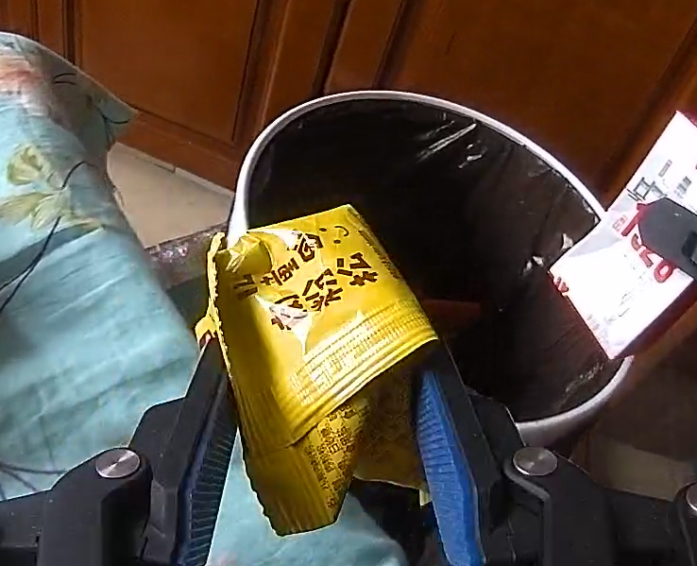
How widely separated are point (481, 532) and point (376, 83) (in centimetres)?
65.5

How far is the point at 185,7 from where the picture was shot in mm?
654

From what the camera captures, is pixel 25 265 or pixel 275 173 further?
pixel 275 173

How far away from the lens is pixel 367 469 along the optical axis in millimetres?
118

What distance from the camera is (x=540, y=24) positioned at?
1.838 ft

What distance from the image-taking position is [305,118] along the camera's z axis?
294mm

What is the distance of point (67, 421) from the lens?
0.196 m

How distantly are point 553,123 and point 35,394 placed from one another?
0.616 metres

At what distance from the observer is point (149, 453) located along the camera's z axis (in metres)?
0.082

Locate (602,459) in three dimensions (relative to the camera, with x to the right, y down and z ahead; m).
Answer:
(0.370, 0.267, 0.790)

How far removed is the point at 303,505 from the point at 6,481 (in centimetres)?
13.5

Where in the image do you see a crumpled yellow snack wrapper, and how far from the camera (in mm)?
(322, 347), 109 mm

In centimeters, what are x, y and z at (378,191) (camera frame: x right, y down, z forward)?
(1.8, -5.5, 35.5)

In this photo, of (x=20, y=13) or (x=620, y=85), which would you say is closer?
(x=620, y=85)

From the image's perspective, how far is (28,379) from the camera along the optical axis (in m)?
0.200

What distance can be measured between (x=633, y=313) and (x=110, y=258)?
0.684 feet

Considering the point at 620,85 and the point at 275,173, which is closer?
the point at 275,173

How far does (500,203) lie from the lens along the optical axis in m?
0.349
